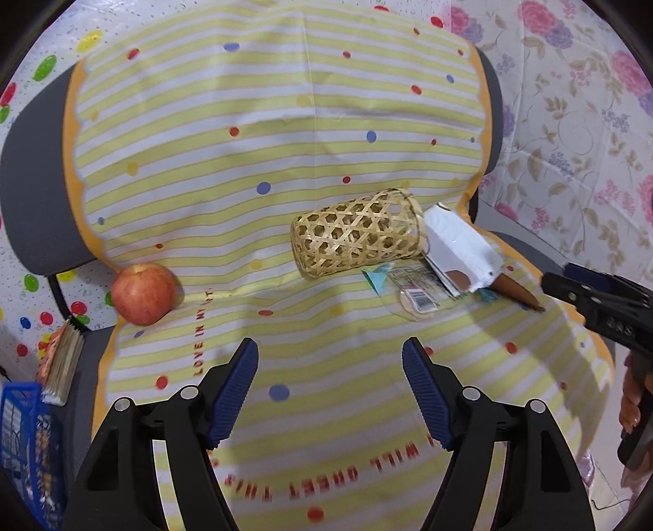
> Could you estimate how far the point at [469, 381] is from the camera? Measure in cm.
17.5 centimetres.
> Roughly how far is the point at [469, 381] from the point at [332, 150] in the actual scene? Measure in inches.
10.3 inches.
